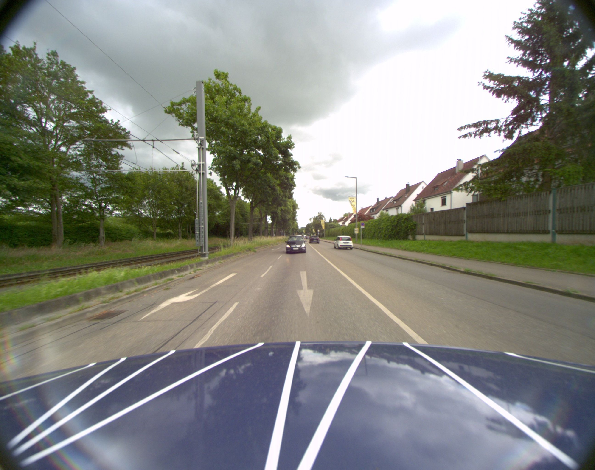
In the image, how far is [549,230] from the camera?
32.4 feet

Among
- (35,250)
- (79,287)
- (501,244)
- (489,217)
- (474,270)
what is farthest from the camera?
(35,250)

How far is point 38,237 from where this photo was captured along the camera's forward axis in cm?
1557

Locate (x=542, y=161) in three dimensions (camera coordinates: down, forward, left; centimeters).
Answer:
(-373, 1035, -1208)

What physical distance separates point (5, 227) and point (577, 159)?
3497 cm

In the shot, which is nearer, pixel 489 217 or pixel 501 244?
pixel 501 244

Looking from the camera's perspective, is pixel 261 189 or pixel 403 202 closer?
pixel 261 189

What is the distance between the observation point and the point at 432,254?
14.7 meters

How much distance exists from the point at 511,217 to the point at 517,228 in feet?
2.11

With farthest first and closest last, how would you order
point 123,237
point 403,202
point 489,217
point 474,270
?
point 403,202, point 123,237, point 489,217, point 474,270

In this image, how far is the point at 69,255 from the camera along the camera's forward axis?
1439 centimetres

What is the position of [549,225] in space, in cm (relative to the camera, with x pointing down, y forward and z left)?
(-54, 985, -1183)

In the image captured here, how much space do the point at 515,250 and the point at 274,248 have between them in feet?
73.0

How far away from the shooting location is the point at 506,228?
11785mm

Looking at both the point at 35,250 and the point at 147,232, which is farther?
the point at 147,232

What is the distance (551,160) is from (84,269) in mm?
26846

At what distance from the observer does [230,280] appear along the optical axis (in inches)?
323

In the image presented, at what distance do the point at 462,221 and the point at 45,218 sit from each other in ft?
122

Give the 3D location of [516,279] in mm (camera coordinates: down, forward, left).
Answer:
(1495, 7393, -7696)

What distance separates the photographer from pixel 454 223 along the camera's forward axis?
1586 cm

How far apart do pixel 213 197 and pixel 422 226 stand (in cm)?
3758

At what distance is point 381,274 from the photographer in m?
9.22

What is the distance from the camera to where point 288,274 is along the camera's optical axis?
8.89 metres
